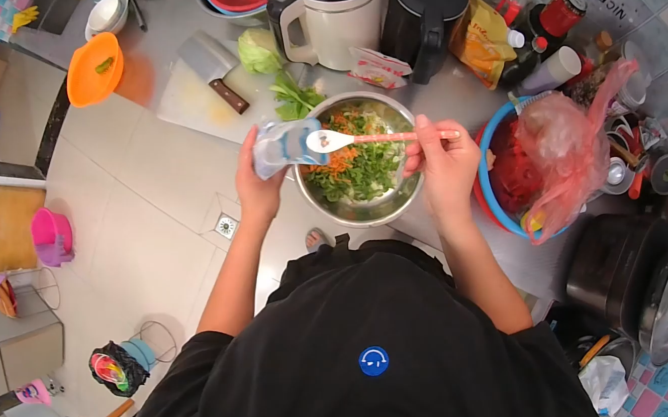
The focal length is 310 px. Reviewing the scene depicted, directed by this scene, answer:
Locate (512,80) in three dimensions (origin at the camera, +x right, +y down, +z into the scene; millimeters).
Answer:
(422, -291, 589)

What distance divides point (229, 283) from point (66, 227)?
6.852ft

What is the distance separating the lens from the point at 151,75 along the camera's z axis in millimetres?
736

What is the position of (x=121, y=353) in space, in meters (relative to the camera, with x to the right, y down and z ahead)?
(-1.031, 0.743, 1.130)

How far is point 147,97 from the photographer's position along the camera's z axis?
0.75 m

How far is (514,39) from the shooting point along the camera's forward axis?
0.42 m

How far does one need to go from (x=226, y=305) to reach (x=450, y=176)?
0.34 meters

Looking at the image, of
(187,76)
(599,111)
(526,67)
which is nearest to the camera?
(599,111)

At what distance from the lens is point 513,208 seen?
0.52 m

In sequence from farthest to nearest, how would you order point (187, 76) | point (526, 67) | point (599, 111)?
1. point (187, 76)
2. point (526, 67)
3. point (599, 111)

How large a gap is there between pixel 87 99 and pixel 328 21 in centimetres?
69.1

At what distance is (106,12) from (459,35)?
101.5cm

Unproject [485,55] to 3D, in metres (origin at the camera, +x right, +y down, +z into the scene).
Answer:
(0.330, -0.322, 0.545)

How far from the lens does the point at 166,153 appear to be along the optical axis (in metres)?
1.50

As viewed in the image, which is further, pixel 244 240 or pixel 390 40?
pixel 390 40

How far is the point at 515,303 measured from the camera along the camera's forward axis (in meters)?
0.33

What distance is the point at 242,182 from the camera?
0.43 meters

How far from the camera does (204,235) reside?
4.871ft

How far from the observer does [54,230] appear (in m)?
1.43

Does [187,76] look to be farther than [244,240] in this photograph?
Yes

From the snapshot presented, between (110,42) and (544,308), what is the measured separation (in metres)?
1.47

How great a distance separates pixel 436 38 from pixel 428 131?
0.646ft

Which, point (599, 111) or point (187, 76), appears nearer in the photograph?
point (599, 111)
